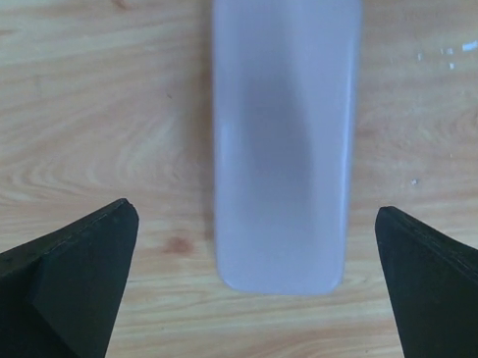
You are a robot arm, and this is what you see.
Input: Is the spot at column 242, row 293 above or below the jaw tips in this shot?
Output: Below.
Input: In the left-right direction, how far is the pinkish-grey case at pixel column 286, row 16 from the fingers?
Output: 13 millimeters to the right.
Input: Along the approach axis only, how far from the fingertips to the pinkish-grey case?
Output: 91 millimeters.
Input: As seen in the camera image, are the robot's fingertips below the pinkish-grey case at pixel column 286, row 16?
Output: Yes.
